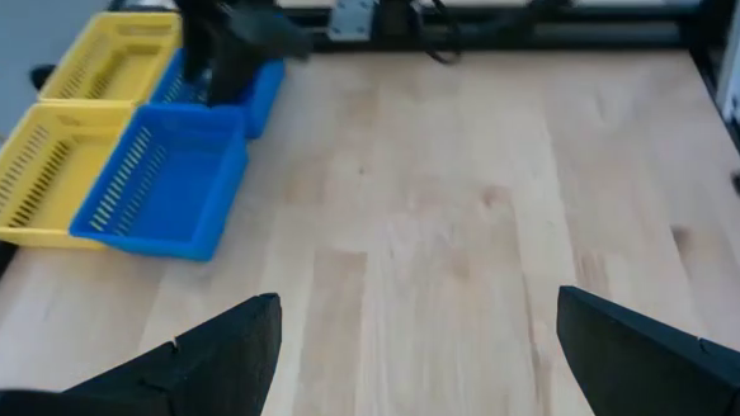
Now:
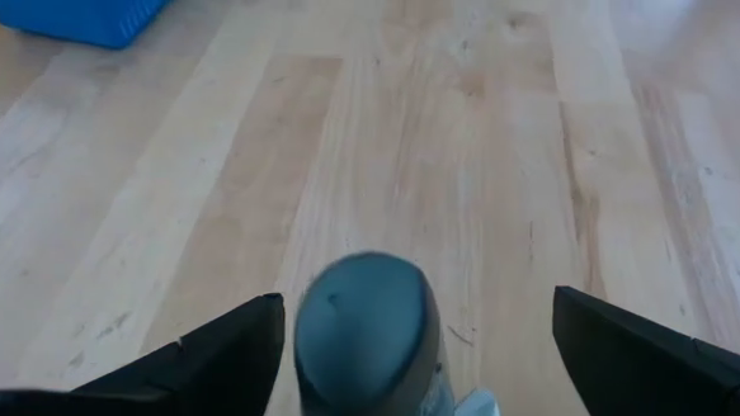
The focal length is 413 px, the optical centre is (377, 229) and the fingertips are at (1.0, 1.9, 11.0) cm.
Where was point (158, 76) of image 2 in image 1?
[239, 283]
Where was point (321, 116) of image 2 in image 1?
[358, 310]
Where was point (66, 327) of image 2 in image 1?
out of view
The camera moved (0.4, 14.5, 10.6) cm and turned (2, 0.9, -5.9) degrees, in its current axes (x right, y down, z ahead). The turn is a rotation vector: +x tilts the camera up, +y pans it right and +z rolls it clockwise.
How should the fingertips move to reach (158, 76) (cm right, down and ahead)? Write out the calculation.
Match in image 1: (239, 283)
Lens distortion: small
Corrected for the turn = (239, 283) rotated by (-2, -0.9, 5.9) degrees = (225, 283)
Parallax in y = 283 - 76 = 207 px
Pixels from centre = 283 - 229 = 54 px
Depth = (focal length × move down - pixels from centre × move ahead) / parallax = (413 × 14.5 - 54 × 10.6) / 207 = (5988.5 - 572.4) / 207 = 5416.1 / 207 = 26.2 cm
Right of the camera ≈ -14.1 cm
Down from the camera ≈ -9.9 cm
From the fingertips = (right, down, depth) - fingertips = (-14.1, -9.9, 26.2) - (1.0, 1.9, 11.0) = (-15.1, -11.8, 15.2) cm
Between the fingers? no
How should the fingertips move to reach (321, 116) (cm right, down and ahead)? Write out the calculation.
Match in image 1: (358, 310)
Lens distortion: small
Corrected for the turn = (358, 310) rotated by (-2, -0.9, 5.9) degrees = (342, 322)
Parallax in y = 322 - 116 = 206 px
Pixels from centre = 322 - 229 = 93 px
Depth = (focal length × move down - pixels from centre × move ahead) / parallax = (413 × 14.5 - 93 × 10.6) / 206 = (5988.5 - 985.8) / 206 = 5002.7 / 206 = 24.3 cm
Right of the camera = (x - centre x) × depth / focal length = (321 - 377) × 24.3 / 413 = -3.3 cm
Down from the camera = (y - centre y) × depth / focal length = (116 - 229) × 24.3 / 413 = -6.6 cm
From the fingertips = (right, down, depth) - fingertips = (-3.3, -6.6, 24.3) - (1.0, 1.9, 11.0) = (-4.3, -8.5, 13.3) cm
Between the fingers? no
